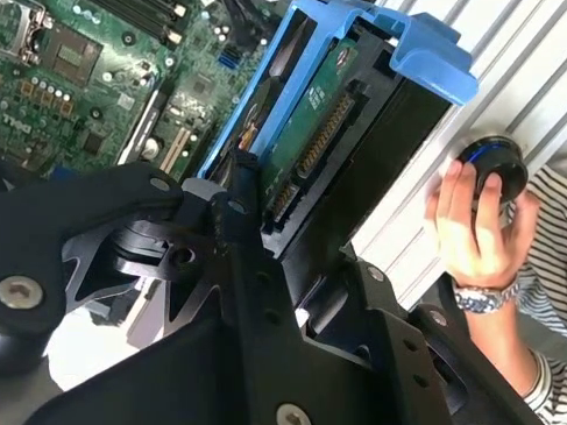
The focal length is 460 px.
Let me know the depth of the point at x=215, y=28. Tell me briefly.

From the viewpoint of this photo, the point at x=215, y=28 is 37.9 centimeters away.

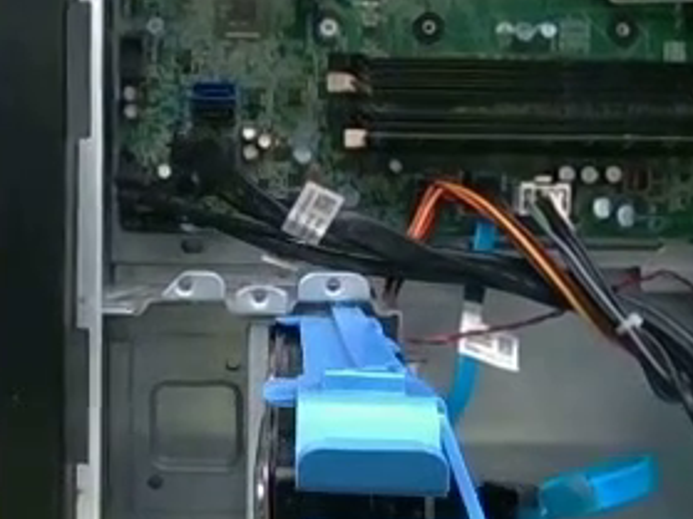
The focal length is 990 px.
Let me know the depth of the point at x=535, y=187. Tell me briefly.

From the viewpoint of this photo, the point at x=535, y=187 is 36.4 centimeters away.

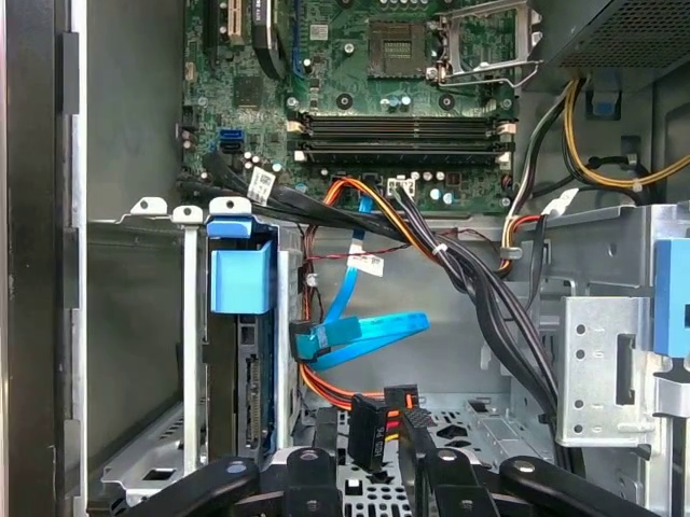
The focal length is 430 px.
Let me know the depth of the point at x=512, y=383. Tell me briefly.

From the viewpoint of this photo, the point at x=512, y=383 is 31.6 centimeters away.

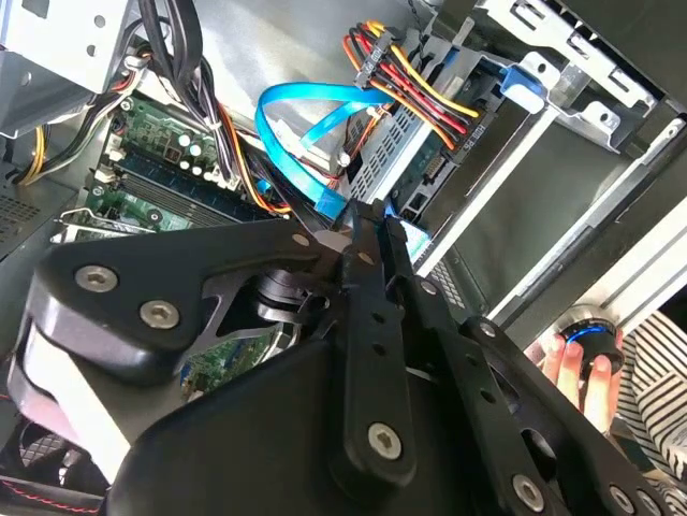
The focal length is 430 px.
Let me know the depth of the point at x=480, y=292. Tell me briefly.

From the viewpoint of this photo, the point at x=480, y=292 is 26.2 centimeters away.

